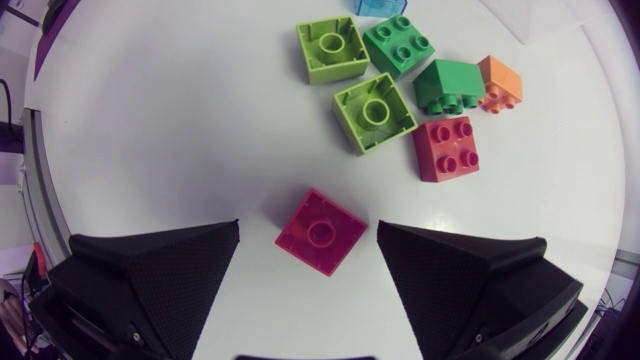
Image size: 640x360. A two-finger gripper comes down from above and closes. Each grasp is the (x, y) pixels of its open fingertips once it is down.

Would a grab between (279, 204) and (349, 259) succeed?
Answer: Yes

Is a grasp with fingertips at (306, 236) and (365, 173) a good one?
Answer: No

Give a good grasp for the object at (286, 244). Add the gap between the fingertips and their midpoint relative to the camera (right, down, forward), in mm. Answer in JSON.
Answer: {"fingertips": [[278, 197], [361, 252]], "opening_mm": 54, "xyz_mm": [5, 31, 117]}

